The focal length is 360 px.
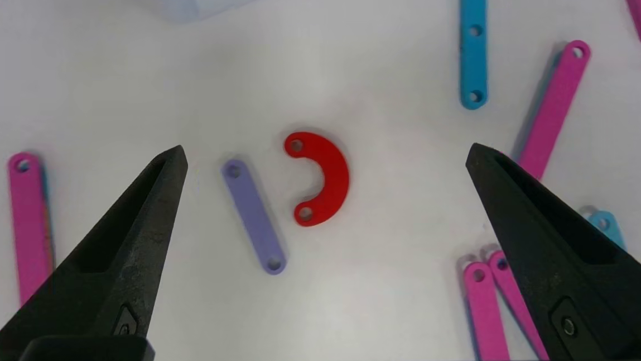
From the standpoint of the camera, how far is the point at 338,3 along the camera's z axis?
27.7cm

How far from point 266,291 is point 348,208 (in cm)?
8.5

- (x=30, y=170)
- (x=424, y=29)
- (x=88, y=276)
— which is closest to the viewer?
(x=88, y=276)

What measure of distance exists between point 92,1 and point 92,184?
0.140 m

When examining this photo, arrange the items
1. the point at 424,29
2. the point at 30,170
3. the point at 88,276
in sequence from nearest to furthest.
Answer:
the point at 88,276, the point at 30,170, the point at 424,29

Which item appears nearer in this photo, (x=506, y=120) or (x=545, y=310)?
(x=545, y=310)

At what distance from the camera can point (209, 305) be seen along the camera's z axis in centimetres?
25.8

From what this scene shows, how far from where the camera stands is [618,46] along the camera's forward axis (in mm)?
295

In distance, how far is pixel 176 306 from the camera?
256 mm

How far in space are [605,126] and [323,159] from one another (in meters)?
0.225

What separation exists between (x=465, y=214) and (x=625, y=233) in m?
0.127

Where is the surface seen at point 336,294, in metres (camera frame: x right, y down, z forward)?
(0.011, 0.083, 0.266)

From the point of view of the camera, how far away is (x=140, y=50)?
10.32 inches

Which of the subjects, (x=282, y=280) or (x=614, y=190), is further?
(x=614, y=190)

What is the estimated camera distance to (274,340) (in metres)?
0.261

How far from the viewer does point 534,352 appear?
0.913 ft

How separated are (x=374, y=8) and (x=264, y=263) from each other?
211 mm

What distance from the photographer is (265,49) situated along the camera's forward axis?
27.0cm

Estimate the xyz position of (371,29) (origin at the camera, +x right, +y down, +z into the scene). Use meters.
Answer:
(0.039, -0.117, 0.278)

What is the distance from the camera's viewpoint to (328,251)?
267 millimetres

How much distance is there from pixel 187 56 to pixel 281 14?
78 millimetres

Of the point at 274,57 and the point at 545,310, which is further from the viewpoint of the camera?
the point at 274,57

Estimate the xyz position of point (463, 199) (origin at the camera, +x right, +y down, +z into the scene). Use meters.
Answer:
(0.108, 0.014, 0.278)
